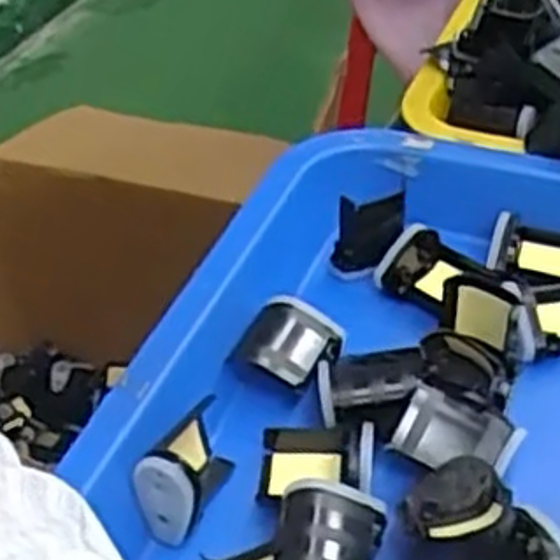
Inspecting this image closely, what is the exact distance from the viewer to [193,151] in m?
1.278

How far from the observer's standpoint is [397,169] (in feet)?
1.650

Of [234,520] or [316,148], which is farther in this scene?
[316,148]

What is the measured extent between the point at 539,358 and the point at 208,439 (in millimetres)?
138

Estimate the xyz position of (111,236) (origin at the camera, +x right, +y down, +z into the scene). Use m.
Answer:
(-0.181, -0.047, 1.196)

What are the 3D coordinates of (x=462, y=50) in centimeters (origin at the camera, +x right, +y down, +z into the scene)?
(9.7, -12.2, 56.6)

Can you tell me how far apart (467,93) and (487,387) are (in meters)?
0.199

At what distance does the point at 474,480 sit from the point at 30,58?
2064mm

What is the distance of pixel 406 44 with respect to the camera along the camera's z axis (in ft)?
4.143

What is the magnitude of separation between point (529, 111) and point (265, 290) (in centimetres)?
16.7

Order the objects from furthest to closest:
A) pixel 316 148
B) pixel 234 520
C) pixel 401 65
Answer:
pixel 401 65, pixel 316 148, pixel 234 520

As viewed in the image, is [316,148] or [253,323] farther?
[316,148]

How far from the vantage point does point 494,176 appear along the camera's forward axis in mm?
491

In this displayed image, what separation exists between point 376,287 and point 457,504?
0.464 ft

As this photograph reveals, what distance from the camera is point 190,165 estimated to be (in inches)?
49.59

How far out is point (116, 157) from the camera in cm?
126.8

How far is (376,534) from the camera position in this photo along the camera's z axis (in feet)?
1.197

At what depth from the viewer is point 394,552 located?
36.4 centimetres

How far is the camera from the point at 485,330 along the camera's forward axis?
424 millimetres

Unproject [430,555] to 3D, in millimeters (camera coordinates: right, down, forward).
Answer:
(50, 92, 357)

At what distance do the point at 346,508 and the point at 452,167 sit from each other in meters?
0.194

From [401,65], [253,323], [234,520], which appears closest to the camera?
[234,520]
